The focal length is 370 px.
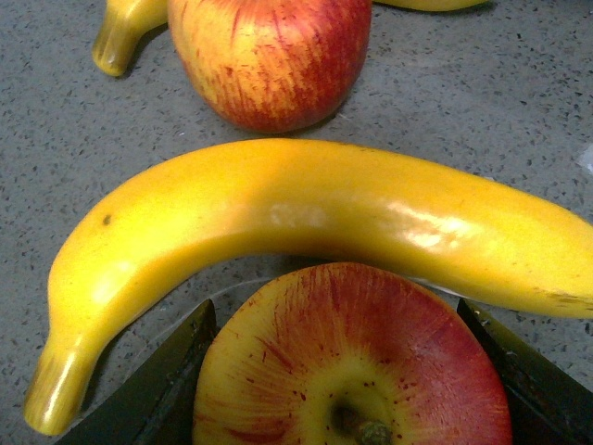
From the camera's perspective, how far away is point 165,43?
0.19 metres

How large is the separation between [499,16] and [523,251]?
136 mm

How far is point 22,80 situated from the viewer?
192mm

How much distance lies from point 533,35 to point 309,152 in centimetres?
13.8

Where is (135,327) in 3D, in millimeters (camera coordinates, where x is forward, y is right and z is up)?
(141, -61, -38)

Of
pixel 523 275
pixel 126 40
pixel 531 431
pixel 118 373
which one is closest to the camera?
pixel 531 431

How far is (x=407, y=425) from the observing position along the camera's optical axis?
6.4cm

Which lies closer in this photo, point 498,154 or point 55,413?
point 55,413

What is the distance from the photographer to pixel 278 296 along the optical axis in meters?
0.07

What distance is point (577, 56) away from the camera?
6.56 inches

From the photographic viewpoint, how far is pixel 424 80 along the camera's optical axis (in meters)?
0.17

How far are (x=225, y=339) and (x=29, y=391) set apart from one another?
92mm

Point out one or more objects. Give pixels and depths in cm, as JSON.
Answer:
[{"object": "red apple", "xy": [352, 362], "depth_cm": 6.8}]

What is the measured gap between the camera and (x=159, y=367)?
6.9 cm

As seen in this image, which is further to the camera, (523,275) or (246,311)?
(523,275)

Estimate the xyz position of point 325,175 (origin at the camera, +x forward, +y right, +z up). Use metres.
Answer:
(0.113, 0.009, 0.016)

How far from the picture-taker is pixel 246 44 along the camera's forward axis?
10.8 cm

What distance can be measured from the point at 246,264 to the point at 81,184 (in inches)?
3.40
